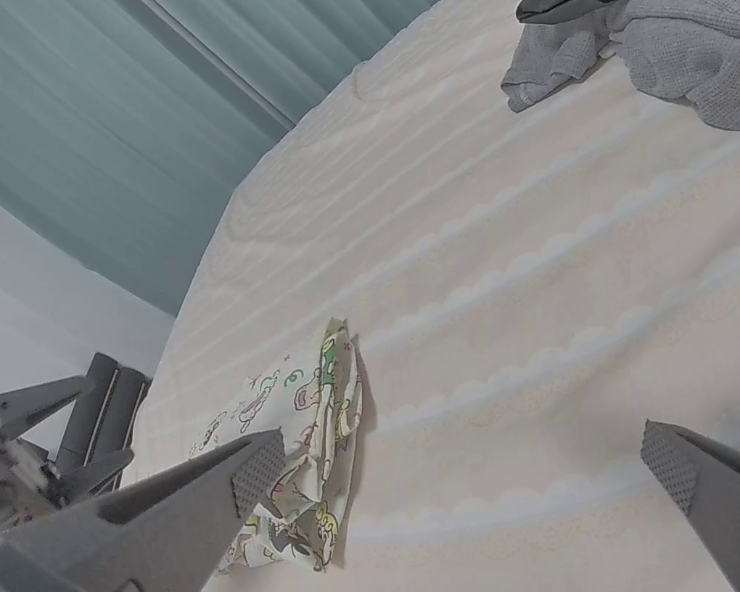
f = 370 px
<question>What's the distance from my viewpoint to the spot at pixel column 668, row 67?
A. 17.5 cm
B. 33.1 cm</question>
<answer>A.</answer>
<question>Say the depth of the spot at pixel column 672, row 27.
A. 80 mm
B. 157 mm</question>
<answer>B.</answer>
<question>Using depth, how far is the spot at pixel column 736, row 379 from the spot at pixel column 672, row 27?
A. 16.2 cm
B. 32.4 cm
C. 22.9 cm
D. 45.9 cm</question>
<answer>C.</answer>
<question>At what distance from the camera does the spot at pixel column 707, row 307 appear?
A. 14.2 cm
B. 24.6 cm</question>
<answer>A.</answer>
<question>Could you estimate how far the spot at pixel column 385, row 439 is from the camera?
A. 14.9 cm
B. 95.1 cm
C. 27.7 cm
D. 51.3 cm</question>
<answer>C.</answer>
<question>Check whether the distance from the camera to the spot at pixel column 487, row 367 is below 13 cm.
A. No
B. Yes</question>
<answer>A.</answer>
